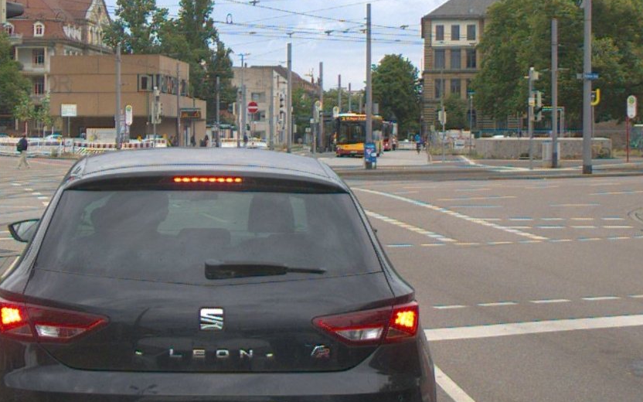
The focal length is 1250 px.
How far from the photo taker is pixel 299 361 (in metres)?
4.21

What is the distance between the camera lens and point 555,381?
838 centimetres

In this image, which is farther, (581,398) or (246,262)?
(581,398)

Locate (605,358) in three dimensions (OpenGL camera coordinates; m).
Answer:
(2.06, -1.09, -9.40)

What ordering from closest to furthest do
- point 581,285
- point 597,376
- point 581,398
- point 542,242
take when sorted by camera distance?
point 581,398 → point 597,376 → point 581,285 → point 542,242

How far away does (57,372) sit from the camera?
4170 millimetres

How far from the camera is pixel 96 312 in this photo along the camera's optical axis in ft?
13.7

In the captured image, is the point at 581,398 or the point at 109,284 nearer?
the point at 109,284

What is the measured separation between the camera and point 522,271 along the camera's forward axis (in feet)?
51.6

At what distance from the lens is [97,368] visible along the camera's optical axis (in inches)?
163

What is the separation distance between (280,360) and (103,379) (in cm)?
59

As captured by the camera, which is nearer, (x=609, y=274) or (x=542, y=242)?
(x=609, y=274)

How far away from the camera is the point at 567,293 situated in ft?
44.3

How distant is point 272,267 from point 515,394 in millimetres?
3925

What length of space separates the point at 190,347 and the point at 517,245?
52.9 ft

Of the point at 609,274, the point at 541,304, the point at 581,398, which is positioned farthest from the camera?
the point at 609,274

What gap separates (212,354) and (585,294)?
388 inches

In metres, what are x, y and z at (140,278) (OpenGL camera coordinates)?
(-0.62, -0.25, -4.24)

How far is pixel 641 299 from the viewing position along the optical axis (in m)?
13.1

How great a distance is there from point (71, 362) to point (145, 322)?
0.30 metres

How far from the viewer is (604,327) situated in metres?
11.0

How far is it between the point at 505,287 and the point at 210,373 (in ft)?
33.0

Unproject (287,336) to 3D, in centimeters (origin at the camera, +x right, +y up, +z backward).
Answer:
(-12, -43, -422)
